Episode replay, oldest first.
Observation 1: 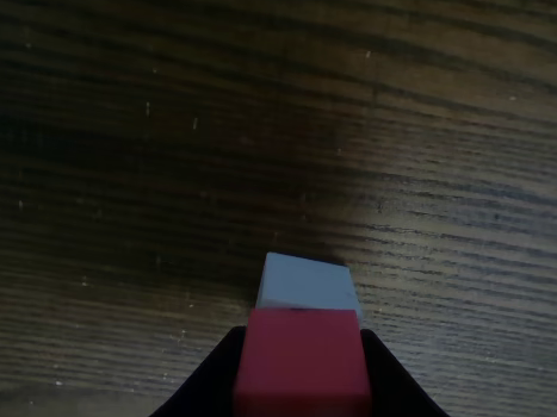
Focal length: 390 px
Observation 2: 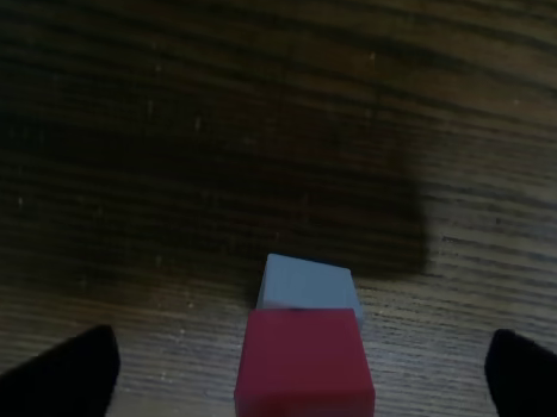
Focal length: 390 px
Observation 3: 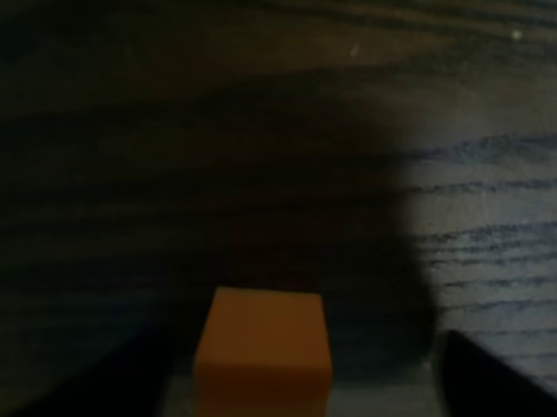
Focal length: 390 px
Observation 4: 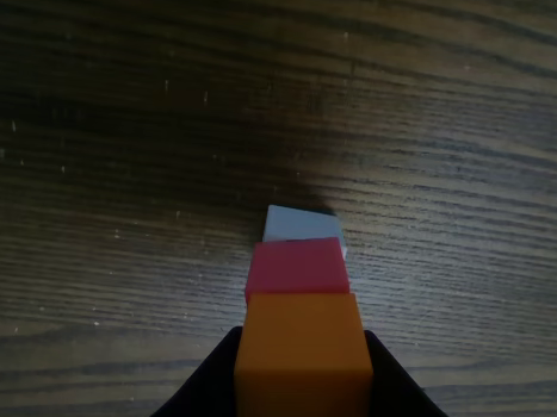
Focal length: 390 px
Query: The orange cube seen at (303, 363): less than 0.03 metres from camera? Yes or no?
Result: No
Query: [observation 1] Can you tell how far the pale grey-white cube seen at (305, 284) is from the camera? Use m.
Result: 0.105
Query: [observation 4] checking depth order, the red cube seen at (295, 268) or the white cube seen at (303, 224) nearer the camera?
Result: red cube
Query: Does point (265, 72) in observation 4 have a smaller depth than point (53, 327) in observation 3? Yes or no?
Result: No
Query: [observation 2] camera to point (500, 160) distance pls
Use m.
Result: 0.108
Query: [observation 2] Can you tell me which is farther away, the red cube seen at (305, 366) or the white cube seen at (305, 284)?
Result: white cube
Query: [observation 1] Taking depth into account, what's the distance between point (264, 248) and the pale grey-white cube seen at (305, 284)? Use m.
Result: 0.019
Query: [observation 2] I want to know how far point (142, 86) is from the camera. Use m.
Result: 0.104
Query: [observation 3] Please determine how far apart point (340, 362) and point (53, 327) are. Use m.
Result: 0.073
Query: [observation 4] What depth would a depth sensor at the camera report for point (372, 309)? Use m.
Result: 0.156
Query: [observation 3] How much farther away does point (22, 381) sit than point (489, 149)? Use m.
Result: 0.021
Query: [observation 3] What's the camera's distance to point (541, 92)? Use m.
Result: 0.078
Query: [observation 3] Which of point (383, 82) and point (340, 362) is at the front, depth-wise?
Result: point (383, 82)
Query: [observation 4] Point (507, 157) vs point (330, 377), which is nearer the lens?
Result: point (330, 377)
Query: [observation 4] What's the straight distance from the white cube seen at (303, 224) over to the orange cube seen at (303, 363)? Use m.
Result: 0.068
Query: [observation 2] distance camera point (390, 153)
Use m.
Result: 0.108
